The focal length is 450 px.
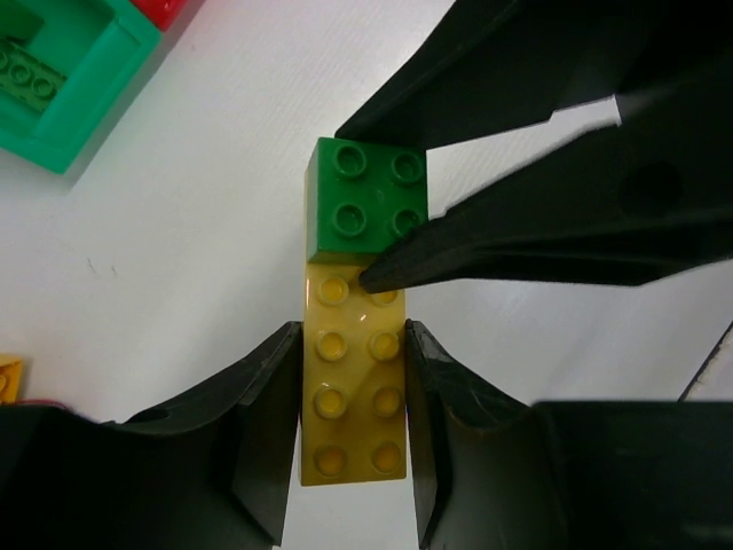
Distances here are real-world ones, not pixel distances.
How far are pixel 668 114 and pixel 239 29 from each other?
349mm

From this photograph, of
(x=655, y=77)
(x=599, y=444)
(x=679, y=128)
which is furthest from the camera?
(x=655, y=77)

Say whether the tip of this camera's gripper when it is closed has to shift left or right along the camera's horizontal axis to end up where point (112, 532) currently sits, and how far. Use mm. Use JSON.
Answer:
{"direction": "left", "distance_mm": 21}

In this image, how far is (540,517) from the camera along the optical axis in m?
0.036

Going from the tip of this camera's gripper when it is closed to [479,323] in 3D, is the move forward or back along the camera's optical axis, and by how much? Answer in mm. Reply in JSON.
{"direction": "forward", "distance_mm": 228}

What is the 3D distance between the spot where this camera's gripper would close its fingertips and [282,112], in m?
0.250

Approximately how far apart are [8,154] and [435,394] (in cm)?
37.8

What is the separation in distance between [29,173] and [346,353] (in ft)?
1.059

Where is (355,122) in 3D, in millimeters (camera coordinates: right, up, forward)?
(-4, 42, 119)

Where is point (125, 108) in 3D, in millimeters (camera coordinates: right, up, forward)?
(-181, 128, 328)

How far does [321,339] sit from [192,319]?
0.815 feet

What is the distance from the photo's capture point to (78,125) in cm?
29.4

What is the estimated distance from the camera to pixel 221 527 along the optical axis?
0.072 m

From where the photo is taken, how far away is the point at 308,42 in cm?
34.1

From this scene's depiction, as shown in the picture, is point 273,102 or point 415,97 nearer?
point 415,97

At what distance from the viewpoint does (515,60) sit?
0.319ft

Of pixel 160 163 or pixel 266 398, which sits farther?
pixel 160 163

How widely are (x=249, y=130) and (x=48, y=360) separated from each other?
23.1cm

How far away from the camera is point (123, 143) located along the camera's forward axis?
1.082 feet

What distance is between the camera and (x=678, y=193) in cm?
6.1

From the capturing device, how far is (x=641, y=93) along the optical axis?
0.109 metres

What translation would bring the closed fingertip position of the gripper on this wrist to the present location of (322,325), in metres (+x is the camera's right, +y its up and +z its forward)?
(-0.008, 0.003, -0.016)

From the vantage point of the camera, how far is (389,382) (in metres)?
0.136

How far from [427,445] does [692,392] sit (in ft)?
1.439

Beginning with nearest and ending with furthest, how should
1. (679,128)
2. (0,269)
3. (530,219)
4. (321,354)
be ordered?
(679,128), (530,219), (321,354), (0,269)

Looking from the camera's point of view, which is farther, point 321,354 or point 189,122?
point 189,122

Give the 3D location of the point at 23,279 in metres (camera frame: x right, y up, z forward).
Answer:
(-0.257, 0.001, 0.328)
